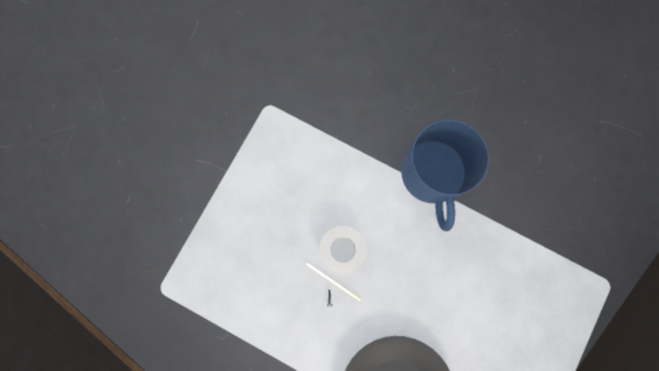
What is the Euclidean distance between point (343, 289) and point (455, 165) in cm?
Approx. 21.7 centimetres
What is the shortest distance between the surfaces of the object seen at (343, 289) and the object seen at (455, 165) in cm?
Approx. 13.3 centimetres
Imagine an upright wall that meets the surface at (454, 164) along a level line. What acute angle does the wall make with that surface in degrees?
Approx. 90°
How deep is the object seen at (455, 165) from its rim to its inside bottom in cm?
Approx. 8.6 centimetres
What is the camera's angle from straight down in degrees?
Approx. 9°
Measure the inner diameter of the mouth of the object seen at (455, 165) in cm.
Approx. 8.5 centimetres
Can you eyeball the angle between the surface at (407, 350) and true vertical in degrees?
Approx. 67°
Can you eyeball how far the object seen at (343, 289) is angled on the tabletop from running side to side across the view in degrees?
Approx. 34°
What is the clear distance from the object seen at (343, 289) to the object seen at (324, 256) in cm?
Approx. 0.8 centimetres
